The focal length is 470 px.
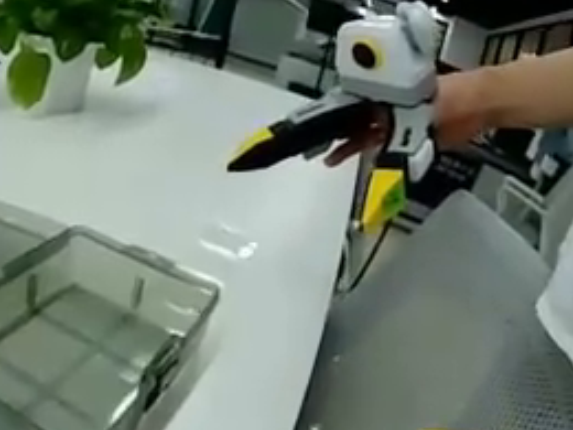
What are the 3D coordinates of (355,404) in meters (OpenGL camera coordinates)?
(0.052, -0.122, -0.290)

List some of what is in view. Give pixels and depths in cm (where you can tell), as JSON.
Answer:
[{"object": "open clear plastic box", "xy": [67, 349]}, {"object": "potted plant", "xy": [67, 12], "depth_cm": 60.2}]

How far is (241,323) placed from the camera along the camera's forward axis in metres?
0.36

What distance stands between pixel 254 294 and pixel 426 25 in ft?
0.90

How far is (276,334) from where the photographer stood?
362 millimetres

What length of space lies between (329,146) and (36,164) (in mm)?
338

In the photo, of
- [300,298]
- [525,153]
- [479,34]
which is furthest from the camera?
[479,34]

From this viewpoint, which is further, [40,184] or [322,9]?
[322,9]

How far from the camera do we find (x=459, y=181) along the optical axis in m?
2.98

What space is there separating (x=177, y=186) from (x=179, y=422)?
1.199 ft

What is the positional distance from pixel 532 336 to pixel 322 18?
597.6 centimetres

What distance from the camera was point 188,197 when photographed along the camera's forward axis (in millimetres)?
545

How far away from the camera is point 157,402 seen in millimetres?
252

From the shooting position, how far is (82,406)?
22.4cm

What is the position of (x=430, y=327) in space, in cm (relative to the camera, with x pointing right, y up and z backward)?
(10.1, -7.2, -29.9)

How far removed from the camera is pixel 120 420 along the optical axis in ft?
0.60

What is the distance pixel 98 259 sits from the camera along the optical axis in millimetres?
308

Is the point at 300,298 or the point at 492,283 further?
the point at 300,298
